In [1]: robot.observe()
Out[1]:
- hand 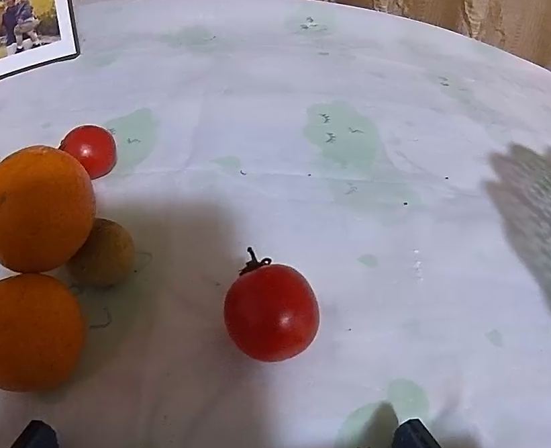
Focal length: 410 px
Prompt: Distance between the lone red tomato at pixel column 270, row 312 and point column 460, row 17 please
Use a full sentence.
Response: The estimated distance from point column 460, row 17 to the lone red tomato at pixel column 270, row 312 is 65.2 cm.

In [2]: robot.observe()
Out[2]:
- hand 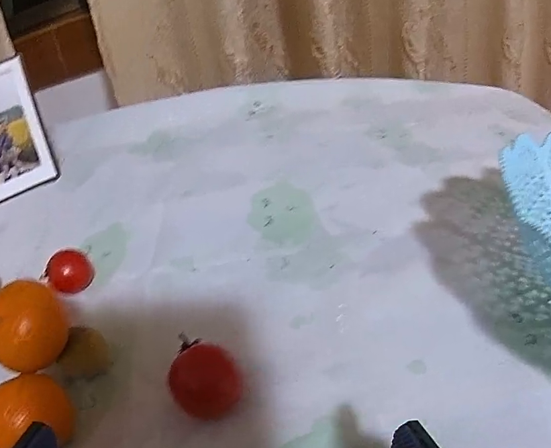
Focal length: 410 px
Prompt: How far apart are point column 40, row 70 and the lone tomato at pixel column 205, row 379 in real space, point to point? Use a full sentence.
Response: Measured in 3D, the distance from point column 40, row 70 to the lone tomato at pixel column 205, row 379 is 75.1 cm.

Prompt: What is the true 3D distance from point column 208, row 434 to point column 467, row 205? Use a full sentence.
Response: The segment joining point column 208, row 434 and point column 467, row 205 has a length of 21.8 cm.

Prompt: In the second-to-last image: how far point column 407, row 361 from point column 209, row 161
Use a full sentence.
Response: In the real scene, point column 407, row 361 and point column 209, row 161 are separated by 12.8 cm, point to point.

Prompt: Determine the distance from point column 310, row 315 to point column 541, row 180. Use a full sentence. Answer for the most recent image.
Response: A string stretched from point column 310, row 315 to point column 541, row 180 would measure 17.1 cm.

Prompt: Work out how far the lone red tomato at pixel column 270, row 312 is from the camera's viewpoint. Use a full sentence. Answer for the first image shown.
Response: The camera sees the lone red tomato at pixel column 270, row 312 at a depth of 11.1 cm.

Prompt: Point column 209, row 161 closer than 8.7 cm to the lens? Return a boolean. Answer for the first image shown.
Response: False

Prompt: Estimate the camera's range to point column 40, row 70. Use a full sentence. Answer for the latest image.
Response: The camera sees point column 40, row 70 at a depth of 65.5 cm.

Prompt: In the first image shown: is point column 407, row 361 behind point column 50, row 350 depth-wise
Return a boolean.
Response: True

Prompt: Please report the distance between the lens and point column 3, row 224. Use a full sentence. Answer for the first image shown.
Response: The camera sees point column 3, row 224 at a depth of 9.7 cm.

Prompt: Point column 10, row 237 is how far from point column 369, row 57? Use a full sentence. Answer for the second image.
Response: Going straight from point column 369, row 57 to point column 10, row 237 covers 64.2 cm.

